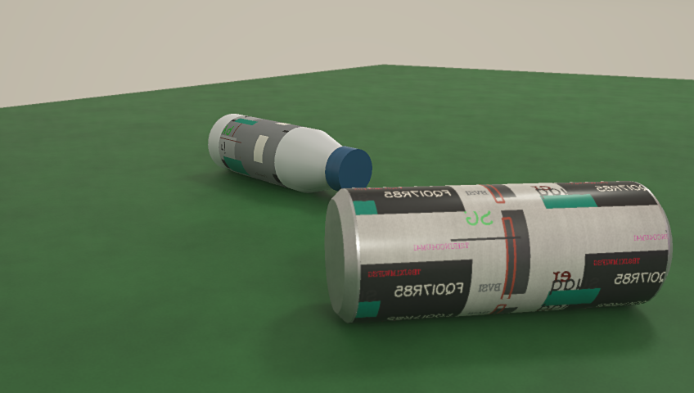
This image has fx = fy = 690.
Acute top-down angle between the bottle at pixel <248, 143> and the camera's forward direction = 43°
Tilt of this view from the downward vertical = 76°
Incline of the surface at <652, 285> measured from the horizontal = 68°
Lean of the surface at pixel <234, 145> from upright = 12°
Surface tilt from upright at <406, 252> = 18°
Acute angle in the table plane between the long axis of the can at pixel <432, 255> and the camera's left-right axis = 11°
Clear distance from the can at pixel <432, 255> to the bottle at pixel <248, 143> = 13.7 centimeters
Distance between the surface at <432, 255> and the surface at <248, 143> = 26.8 centimeters
